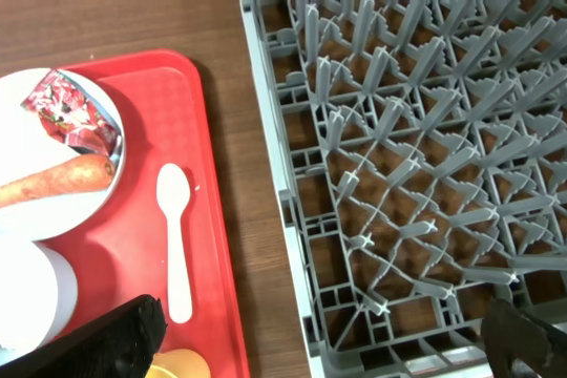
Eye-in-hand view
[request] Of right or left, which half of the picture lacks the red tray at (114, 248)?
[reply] Right
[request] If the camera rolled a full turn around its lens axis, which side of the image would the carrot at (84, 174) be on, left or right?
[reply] Left
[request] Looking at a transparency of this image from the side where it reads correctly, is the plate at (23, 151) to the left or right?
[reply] Left
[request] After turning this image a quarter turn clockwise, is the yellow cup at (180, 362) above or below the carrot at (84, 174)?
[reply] Below
